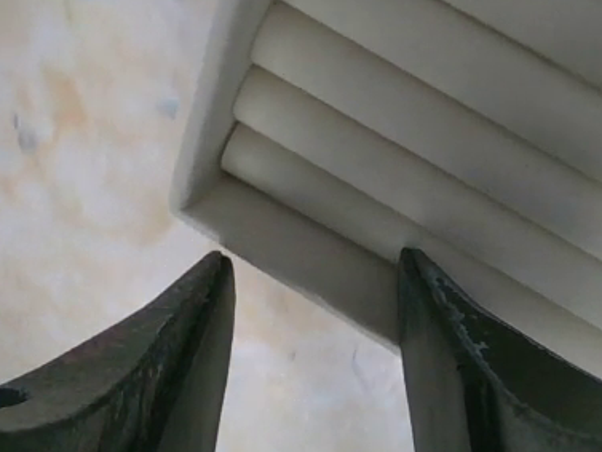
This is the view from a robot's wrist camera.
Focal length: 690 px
Q1. How much is the distance from the spot at pixel (39, 278) to the spot at pixel (21, 138)? (in metres) Digits only.
A1. 0.065

Q2. Not the pixel distance, the real one: how far is the spot at pixel (278, 67) from the spot at pixel (368, 195)? (in metres) Digits only.
A2. 0.033

Q3. In this photo, does the spot at pixel (21, 138) lie less than 0.088 metres from the point the shot was taken from?
A3. No.

Q4. Determine whether the spot at pixel (278, 67) is located at a distance greater than 0.1 metres from the camera.
A4. Yes.

Q5. Looking at this photo, would you say the spot at pixel (554, 32) is nearer to the camera than the spot at pixel (368, 195)?
A5. Yes.

Q6. How much more distant than the spot at pixel (320, 261) is the spot at pixel (39, 278)? (in metres) Digits only.
A6. 0.098

Q7. I'd like the distance from the camera to the spot at pixel (123, 3). (in metres) Digits only.
A7. 0.159

